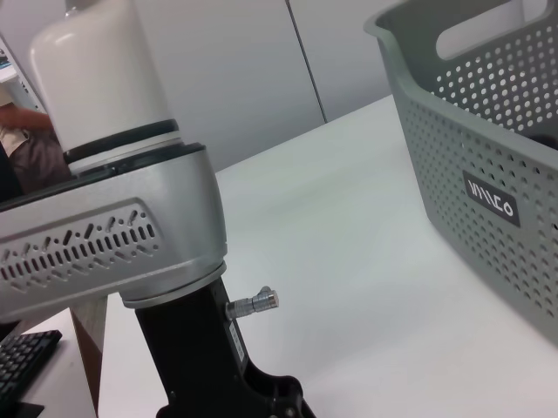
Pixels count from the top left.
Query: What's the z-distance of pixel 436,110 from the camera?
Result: 0.334m
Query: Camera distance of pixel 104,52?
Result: 0.226m
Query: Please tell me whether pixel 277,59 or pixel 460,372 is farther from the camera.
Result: pixel 277,59
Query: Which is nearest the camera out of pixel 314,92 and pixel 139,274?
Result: pixel 139,274
